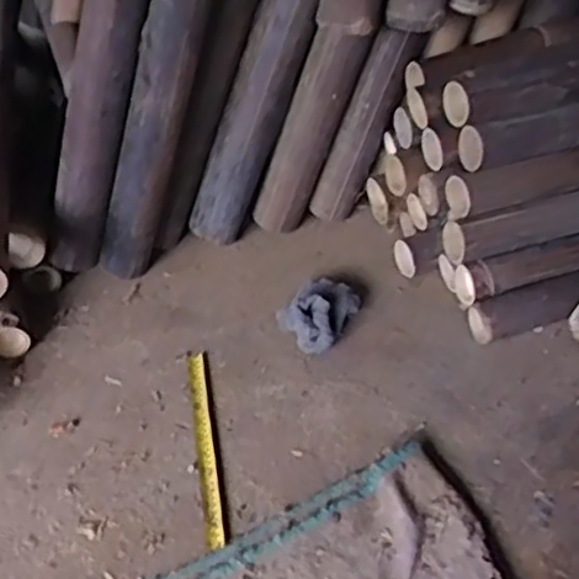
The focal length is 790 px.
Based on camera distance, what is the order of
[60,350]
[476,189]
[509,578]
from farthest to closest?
1. [60,350]
2. [476,189]
3. [509,578]

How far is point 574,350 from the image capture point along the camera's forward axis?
97.6 cm

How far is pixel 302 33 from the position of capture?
3.391 ft

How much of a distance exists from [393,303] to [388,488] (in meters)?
0.31

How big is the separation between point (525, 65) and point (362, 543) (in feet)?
2.04

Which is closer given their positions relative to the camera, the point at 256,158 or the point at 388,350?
the point at 388,350

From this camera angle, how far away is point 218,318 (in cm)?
110.9

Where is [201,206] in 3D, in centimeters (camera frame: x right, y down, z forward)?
(-12.8, -12.1, 115.9)

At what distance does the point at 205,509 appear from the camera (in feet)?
2.86

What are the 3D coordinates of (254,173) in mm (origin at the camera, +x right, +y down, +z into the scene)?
(-50, -167, 1147)

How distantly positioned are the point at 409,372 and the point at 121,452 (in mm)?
364

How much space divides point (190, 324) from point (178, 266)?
0.394ft

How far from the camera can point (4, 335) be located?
3.485 ft

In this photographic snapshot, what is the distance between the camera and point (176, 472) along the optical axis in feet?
3.01

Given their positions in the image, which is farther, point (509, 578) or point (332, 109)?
point (332, 109)

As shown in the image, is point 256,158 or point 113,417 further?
point 256,158

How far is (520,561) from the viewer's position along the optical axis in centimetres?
78.7

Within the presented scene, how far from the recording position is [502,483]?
85.0 cm

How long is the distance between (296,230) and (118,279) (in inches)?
10.73

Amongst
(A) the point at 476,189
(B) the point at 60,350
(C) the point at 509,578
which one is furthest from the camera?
(B) the point at 60,350

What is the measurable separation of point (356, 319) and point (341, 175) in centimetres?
23.3

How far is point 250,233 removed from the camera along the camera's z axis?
120.7cm

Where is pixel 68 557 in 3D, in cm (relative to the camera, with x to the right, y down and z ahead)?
(-23.6, 28.6, 84.5)
